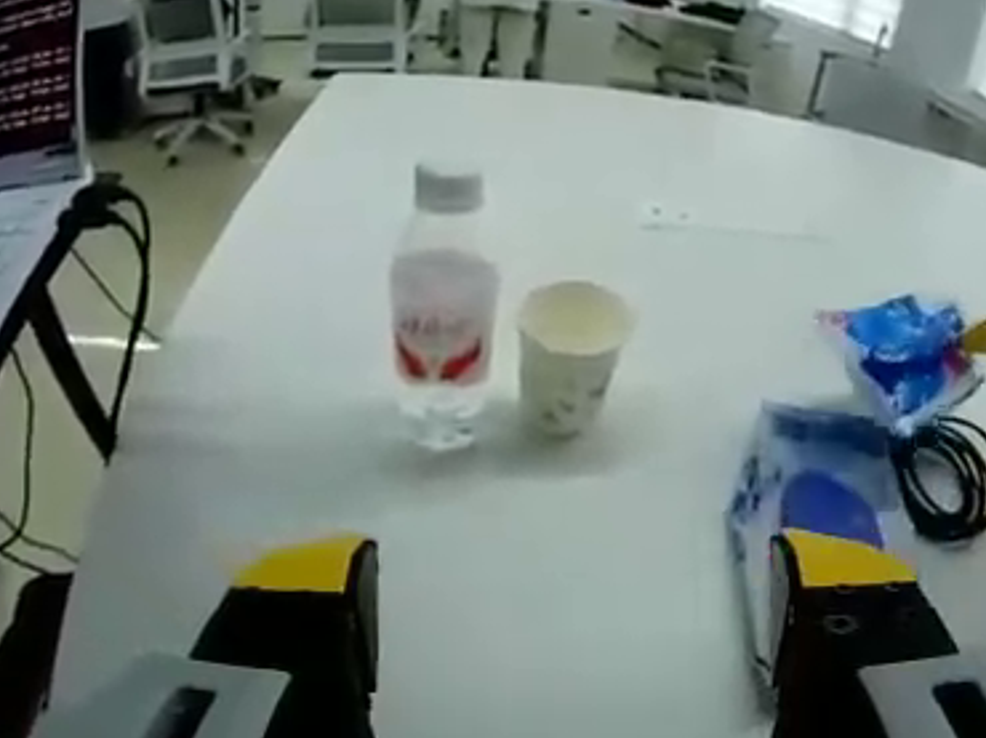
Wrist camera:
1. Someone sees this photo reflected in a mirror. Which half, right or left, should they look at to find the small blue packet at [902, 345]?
left
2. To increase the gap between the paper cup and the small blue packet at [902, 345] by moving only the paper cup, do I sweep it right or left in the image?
left
